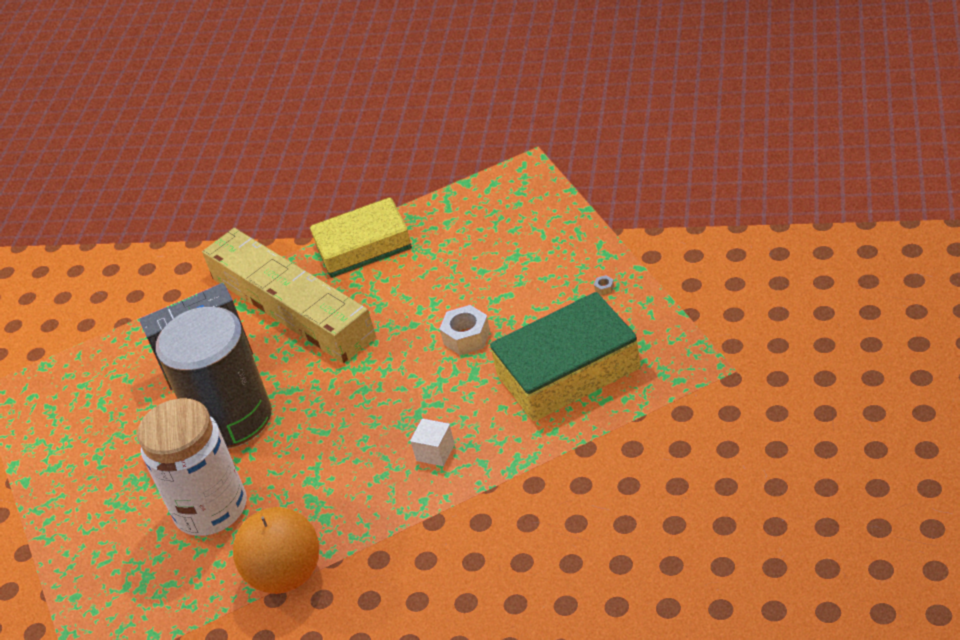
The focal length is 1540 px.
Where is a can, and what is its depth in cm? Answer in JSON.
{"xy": [216, 371], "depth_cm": 128.6}
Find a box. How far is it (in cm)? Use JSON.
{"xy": [290, 295], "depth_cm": 142.6}
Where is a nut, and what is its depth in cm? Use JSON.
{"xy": [462, 322], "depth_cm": 140.5}
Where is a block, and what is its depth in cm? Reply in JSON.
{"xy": [432, 442], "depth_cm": 128.3}
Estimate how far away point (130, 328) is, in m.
1.489
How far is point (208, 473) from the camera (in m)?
1.237
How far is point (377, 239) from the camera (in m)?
1.481
